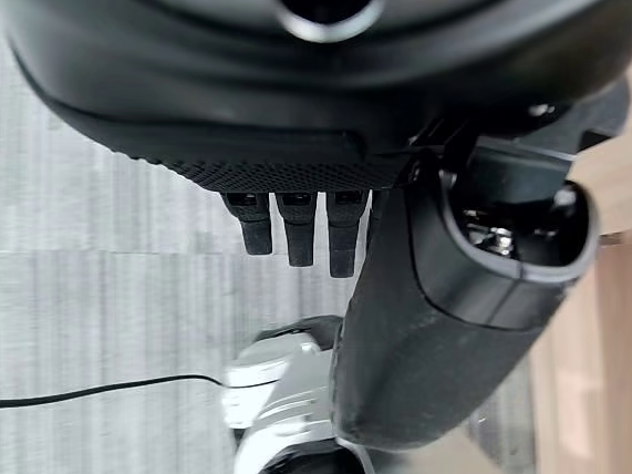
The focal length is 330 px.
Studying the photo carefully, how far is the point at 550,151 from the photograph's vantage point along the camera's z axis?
5.4cm

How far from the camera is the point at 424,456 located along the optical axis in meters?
0.13

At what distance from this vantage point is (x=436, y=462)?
12.6 centimetres

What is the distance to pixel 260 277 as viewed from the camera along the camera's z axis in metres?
0.66

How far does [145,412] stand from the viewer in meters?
0.60

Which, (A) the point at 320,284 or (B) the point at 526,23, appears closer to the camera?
(B) the point at 526,23

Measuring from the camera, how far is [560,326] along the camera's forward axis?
2.224 feet

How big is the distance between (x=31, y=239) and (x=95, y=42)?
2.408 ft

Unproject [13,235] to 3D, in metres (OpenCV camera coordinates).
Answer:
(-0.527, -0.002, 0.606)

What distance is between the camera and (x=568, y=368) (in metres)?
0.67

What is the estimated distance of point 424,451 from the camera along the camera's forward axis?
12.7 cm

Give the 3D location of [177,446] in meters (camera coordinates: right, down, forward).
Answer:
(-0.248, 0.377, 0.595)

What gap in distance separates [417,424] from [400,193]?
0.177 ft

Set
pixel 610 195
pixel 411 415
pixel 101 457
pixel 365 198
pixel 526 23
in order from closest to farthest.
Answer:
pixel 526 23 → pixel 411 415 → pixel 365 198 → pixel 610 195 → pixel 101 457

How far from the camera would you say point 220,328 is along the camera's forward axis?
634 mm

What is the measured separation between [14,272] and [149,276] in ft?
0.72

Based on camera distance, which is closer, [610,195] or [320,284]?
[610,195]

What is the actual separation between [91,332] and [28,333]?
100mm

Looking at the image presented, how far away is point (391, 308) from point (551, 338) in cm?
79.7

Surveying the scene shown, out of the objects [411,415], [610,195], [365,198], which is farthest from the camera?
[610,195]

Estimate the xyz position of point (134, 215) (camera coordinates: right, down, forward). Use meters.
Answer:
(-0.335, -0.039, 0.640)

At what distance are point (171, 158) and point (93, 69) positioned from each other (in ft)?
0.07

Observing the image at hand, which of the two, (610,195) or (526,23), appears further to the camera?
(610,195)
